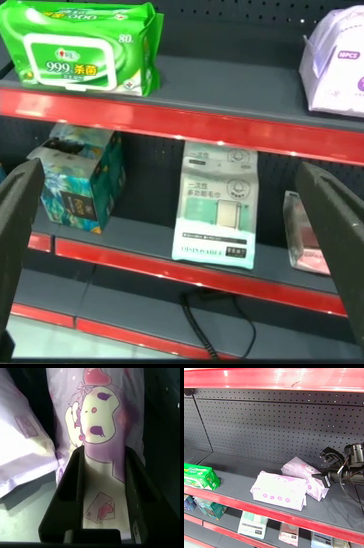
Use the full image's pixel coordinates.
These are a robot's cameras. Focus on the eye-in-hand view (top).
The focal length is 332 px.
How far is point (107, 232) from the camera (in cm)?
75.0
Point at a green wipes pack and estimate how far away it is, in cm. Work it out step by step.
Position in the image: (77, 45)
Endpoints: (5, 46), (157, 50)
Size in pixels = √((157 − 5)² + (50 − 46)²) = 152 px
Actual size ≈ 19.1 cm
Distance from the camera = focal length × actual size ÷ size in pixels = 332 × 19.1 ÷ 152 = 41.7 cm
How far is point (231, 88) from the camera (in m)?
0.463
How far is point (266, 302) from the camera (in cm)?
100.0
